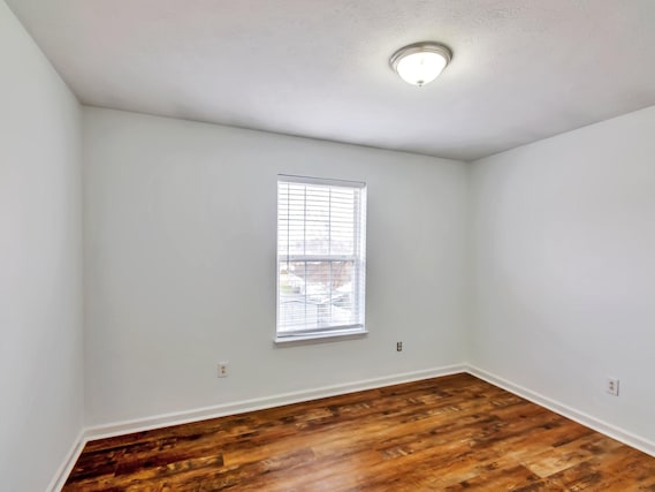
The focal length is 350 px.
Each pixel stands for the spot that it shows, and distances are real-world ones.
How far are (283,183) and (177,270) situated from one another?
117cm

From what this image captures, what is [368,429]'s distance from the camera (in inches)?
106

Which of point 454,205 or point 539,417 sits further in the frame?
point 454,205

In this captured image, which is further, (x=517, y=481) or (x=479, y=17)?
(x=517, y=481)

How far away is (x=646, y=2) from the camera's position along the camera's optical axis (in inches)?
54.7

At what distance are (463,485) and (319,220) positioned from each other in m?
2.31

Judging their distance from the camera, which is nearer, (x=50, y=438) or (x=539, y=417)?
(x=50, y=438)

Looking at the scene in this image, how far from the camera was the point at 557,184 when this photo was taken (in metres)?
3.02

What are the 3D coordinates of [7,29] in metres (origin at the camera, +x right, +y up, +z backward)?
(-1.38, 0.94, -1.56)

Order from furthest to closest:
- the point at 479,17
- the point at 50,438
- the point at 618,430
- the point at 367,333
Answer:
the point at 367,333 > the point at 618,430 > the point at 50,438 > the point at 479,17

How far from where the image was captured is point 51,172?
80.8 inches

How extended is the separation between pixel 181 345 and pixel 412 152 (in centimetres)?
290

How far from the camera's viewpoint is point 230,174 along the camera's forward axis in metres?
3.00

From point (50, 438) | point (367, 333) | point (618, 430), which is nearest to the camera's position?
point (50, 438)

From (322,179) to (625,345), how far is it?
9.16 ft

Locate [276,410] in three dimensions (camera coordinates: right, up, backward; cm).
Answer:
(-43, -143, -303)

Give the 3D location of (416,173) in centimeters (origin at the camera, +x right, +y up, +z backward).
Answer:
(98, 80, -378)

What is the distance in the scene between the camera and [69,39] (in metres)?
1.81

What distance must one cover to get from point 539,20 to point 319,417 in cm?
298

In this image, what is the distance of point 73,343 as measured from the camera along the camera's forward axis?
7.85ft

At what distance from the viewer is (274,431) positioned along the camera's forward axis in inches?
106

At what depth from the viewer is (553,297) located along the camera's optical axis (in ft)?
10.0

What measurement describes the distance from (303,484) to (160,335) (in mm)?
1543
